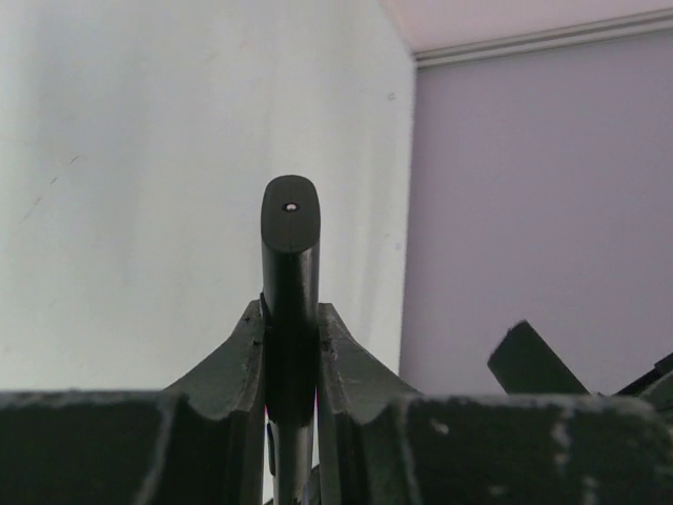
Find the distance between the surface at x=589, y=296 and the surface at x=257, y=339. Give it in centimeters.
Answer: 88.1cm
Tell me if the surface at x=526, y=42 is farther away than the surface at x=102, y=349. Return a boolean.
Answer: True
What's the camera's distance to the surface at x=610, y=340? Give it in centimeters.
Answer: 82.9cm
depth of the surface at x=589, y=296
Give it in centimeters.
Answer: 84.8cm
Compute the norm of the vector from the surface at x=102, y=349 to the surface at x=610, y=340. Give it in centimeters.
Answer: 84.0cm
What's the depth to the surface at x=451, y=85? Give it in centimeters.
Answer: 98.0cm
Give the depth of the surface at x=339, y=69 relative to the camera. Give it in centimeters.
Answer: 60.6cm
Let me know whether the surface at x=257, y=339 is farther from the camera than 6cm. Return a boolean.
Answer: True
